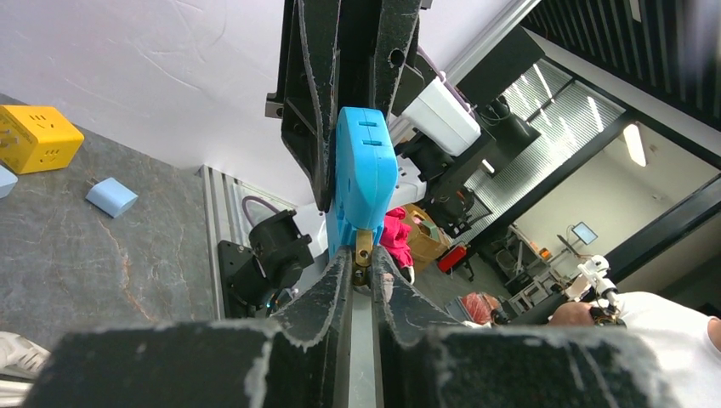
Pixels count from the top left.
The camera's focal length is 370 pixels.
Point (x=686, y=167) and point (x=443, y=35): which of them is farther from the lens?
point (x=686, y=167)
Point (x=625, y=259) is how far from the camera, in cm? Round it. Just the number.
334
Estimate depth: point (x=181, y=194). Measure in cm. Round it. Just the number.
63
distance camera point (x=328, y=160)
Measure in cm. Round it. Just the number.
17
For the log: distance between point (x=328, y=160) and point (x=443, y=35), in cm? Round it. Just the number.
68
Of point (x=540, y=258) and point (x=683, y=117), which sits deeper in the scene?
point (x=540, y=258)
